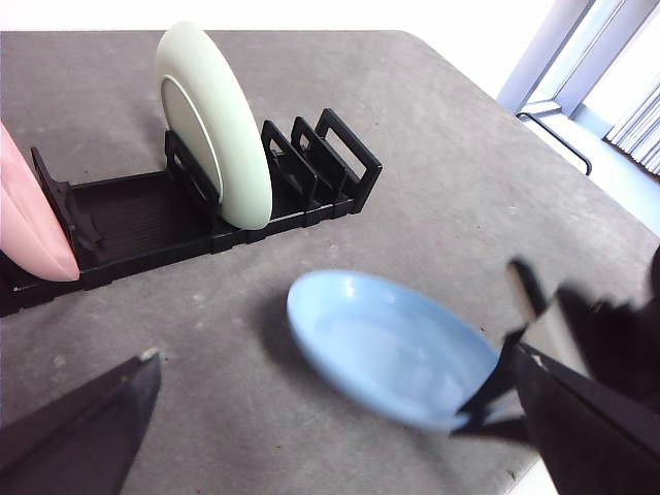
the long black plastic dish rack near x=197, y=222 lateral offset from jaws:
Left: 15.2cm
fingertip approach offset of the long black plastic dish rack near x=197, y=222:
37.5cm
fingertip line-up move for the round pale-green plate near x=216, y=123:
Left: 9.8cm, up: 3.3cm
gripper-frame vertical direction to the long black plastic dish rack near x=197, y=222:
Down
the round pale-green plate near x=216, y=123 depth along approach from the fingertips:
27.7cm
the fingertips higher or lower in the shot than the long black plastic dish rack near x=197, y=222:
Lower
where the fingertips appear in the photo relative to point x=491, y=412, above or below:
Above
